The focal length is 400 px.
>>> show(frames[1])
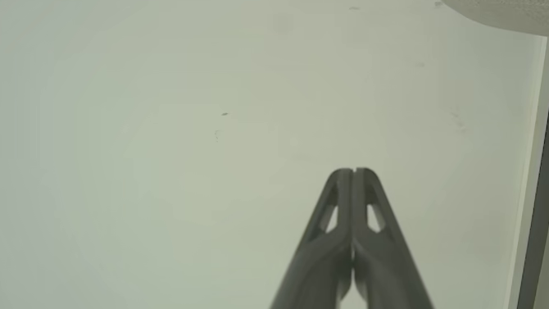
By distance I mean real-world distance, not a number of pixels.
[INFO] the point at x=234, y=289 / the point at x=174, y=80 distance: 40 cm.
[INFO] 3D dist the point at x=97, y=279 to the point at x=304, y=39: 56 cm.
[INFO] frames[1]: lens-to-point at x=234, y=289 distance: 80 cm.
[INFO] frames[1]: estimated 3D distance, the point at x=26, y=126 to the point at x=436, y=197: 68 cm.
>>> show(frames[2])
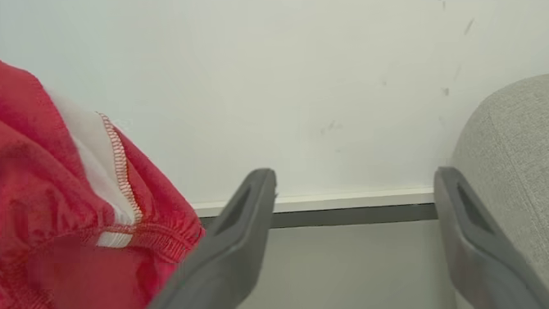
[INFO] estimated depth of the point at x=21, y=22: 70 cm.
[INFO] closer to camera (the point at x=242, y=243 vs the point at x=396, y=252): The point at x=242, y=243.
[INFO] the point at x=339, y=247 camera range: 75 cm.
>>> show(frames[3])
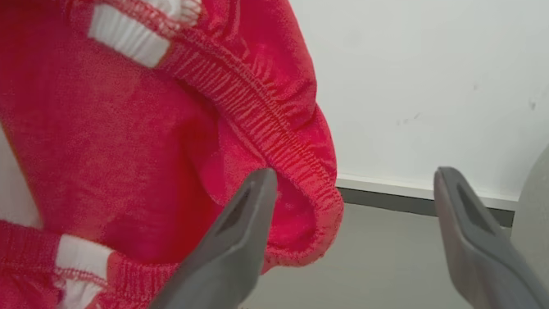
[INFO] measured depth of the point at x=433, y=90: 64 cm.
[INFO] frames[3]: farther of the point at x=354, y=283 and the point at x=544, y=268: The point at x=354, y=283.
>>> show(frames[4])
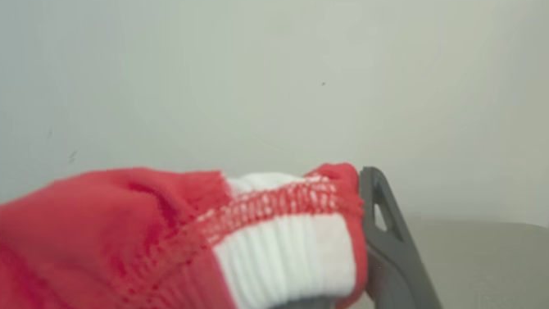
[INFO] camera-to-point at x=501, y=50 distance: 68 cm.
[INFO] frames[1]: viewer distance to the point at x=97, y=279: 79 cm.
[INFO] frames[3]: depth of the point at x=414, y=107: 67 cm.
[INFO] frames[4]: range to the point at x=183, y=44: 67 cm.
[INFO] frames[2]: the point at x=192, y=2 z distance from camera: 60 cm.
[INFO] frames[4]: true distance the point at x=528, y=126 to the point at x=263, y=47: 57 cm.
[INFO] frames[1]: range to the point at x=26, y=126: 68 cm.
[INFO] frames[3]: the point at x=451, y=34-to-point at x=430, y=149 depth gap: 13 cm.
